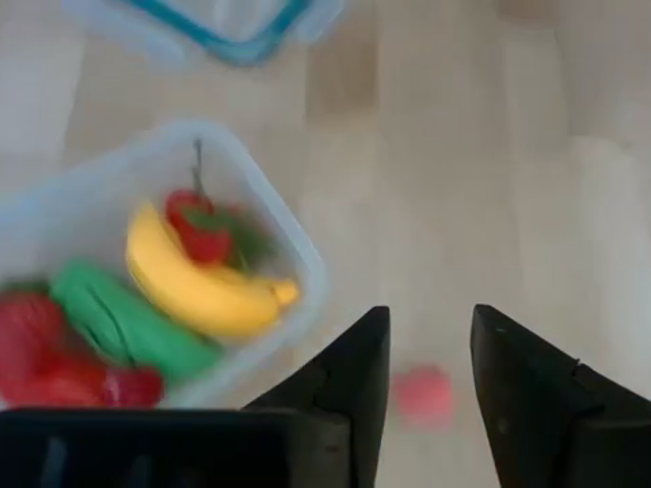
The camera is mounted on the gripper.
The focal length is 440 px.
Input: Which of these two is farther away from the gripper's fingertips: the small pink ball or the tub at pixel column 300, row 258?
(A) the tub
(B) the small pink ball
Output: (A) the tub
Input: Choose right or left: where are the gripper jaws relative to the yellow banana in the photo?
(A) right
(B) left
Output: (A) right
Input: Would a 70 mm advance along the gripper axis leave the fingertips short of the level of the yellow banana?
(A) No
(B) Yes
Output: (B) Yes
